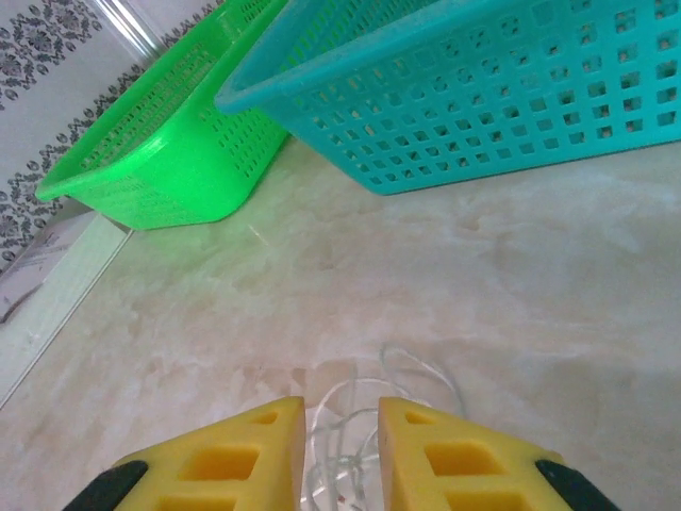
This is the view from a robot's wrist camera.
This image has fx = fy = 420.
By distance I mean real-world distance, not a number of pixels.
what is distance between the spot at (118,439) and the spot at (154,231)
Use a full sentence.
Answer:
The spot at (154,231) lies at a distance from the spot at (118,439) of about 24.3 centimeters.
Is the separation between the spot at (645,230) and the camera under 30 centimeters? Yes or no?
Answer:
yes
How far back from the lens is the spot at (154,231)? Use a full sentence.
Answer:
The spot at (154,231) has a depth from the camera of 44.5 centimeters.
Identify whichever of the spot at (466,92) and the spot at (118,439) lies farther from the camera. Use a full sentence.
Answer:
As for the spot at (466,92) and the spot at (118,439), the farther away is the spot at (118,439).
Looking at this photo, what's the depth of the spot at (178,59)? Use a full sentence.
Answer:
The range from the camera to the spot at (178,59) is 54.0 centimeters.
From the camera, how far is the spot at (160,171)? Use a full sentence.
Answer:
The camera is separated from the spot at (160,171) by 30.1 centimeters.
